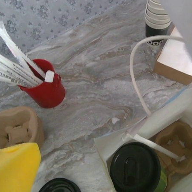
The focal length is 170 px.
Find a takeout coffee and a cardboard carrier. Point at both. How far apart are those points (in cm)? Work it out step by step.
Takeout coffee: at (134, 167), depth: about 27.2 cm
Cardboard carrier: at (184, 142), depth: about 42.6 cm
Difference in the image plane: about 14.2 cm
Depth difference = 42.6 - 27.2 = 15.4 cm
Straight-line distance = sqrt(difference in the image plane^2 + depth difference^2) = sqrt(14.2^2 + 15.4^2) = 20.9 cm
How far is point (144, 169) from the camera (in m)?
0.27
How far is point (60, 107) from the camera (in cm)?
50.2
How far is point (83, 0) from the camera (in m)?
0.65
